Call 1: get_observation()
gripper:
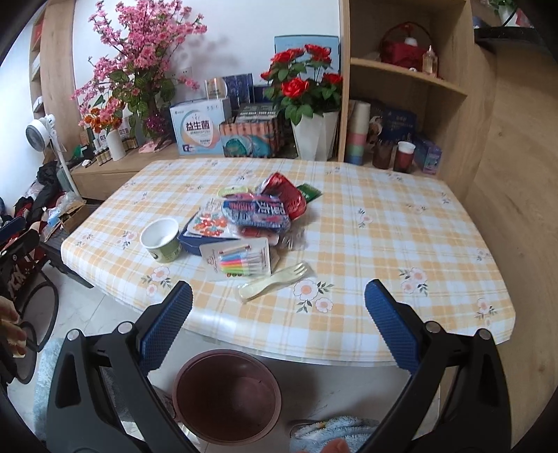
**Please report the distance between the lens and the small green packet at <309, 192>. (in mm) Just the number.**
528

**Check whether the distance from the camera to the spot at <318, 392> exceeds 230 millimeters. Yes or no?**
yes

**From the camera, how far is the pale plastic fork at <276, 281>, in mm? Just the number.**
334

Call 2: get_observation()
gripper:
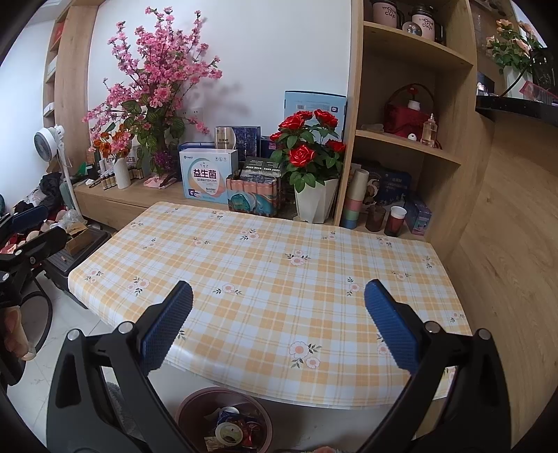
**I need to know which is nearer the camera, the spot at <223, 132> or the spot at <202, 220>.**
spot at <202, 220>

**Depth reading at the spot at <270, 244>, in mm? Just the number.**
671

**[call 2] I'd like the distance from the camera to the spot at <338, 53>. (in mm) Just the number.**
738

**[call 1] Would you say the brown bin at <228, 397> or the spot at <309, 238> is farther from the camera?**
brown bin at <228, 397>

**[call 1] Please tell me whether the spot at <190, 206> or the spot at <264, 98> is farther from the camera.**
spot at <264, 98>

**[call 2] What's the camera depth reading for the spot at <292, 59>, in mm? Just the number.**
804

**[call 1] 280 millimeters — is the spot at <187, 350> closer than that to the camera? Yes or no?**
no

